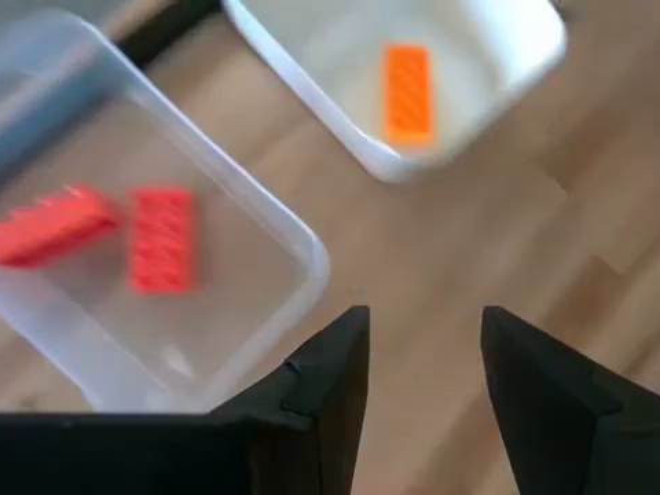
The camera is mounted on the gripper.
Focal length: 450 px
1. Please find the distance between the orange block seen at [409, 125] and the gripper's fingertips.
216 mm
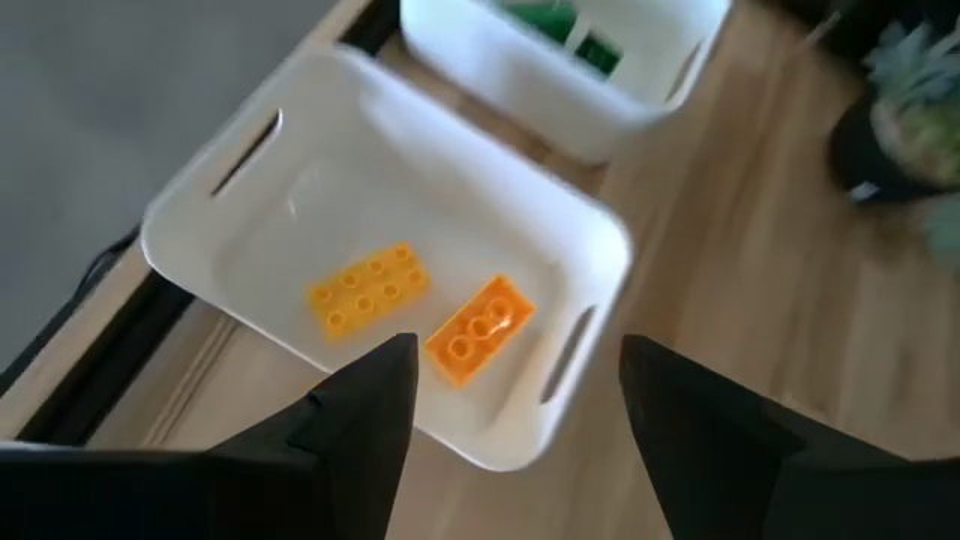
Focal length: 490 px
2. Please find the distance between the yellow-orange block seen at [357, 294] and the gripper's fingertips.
174 mm
